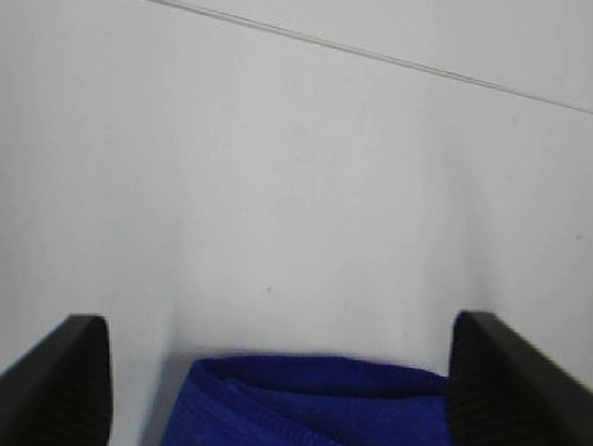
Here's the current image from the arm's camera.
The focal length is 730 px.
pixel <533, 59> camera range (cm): 46
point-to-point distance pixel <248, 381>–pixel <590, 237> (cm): 27
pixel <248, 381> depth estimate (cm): 30
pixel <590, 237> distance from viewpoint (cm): 46
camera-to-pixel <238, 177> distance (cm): 32
